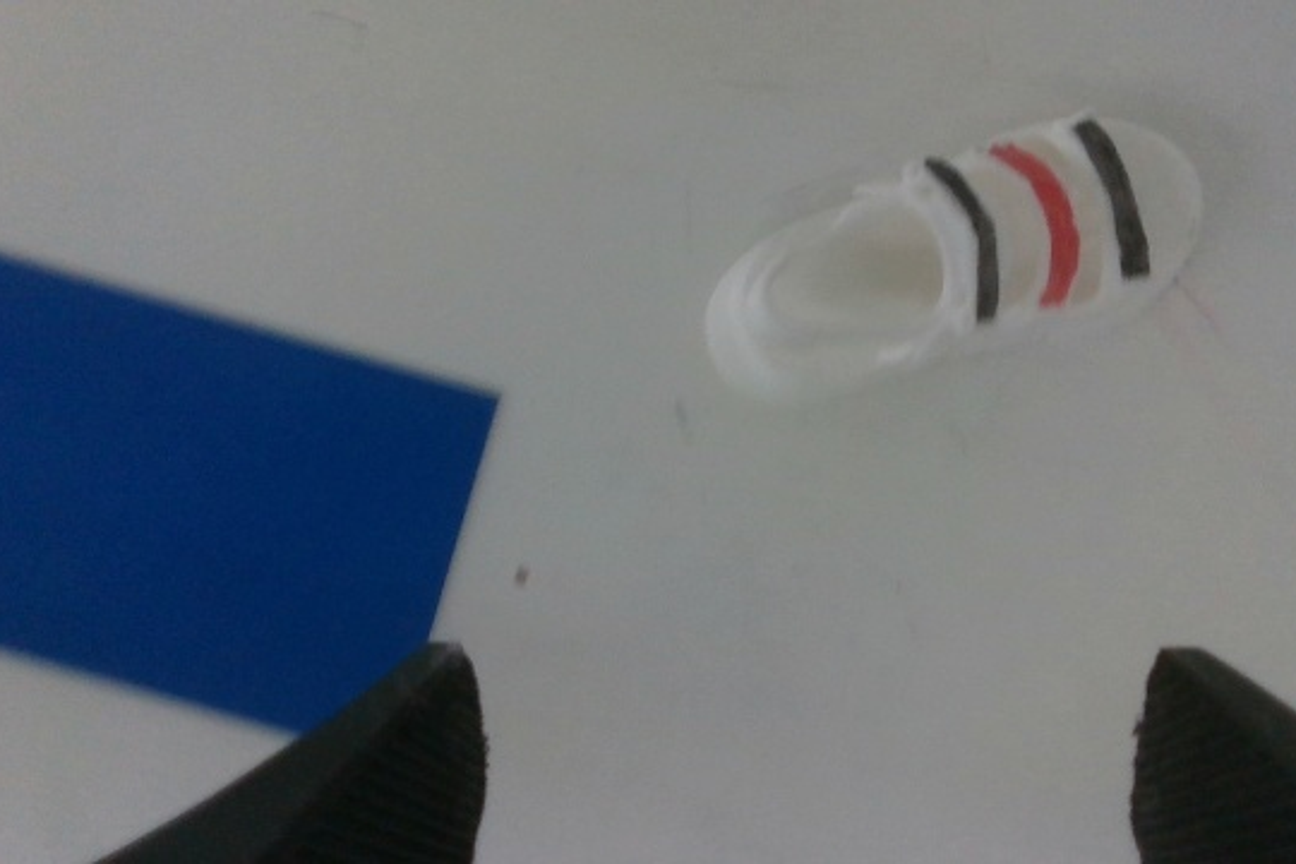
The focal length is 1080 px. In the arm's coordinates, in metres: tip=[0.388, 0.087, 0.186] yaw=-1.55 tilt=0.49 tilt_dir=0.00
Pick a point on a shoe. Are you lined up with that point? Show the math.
Shoe: at (970, 253)
Where the gripper would land: (770, 650)
Gap right in the image ≈ 0.044 m
Gap up in the image ≈ 0.089 m
Image right, in the arm's axes = (cos(yaw), sin(yaw)) = (cos(-1.55), sin(-1.55)) = (0.021, -1.000)
Image up, in the arm's axes = (-sin(yaw), cos(yaw)) = (1.000, 0.021)
Move = gap right · image right + gap up · image up = 0.044 · (0.021, -1.000) + 0.089 · (1.000, 0.021) = (0.090, -0.042) m
Goal = tip + move = (0.388, 0.087) + (0.090, -0.042) = (0.478, 0.045) m
Length of the move = √(0.090² + (-0.042)²) = 0.099 m
Lined up (within 0.02 m)? 0.099 ≥ 0.02, so no
